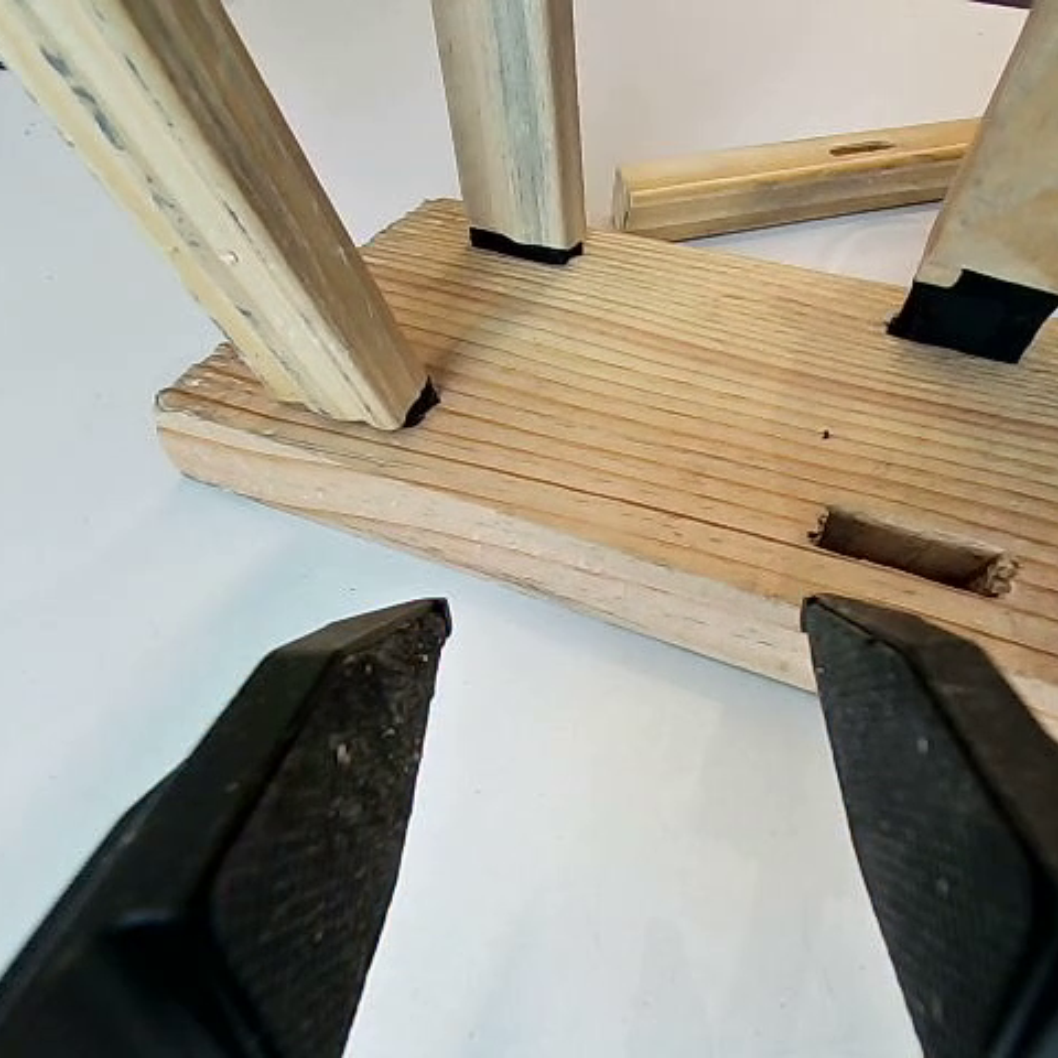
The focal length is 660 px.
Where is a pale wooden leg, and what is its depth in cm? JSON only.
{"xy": [157, 93], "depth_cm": 10.6}
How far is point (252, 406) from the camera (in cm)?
16.7
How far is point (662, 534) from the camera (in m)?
0.140
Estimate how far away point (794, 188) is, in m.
0.269
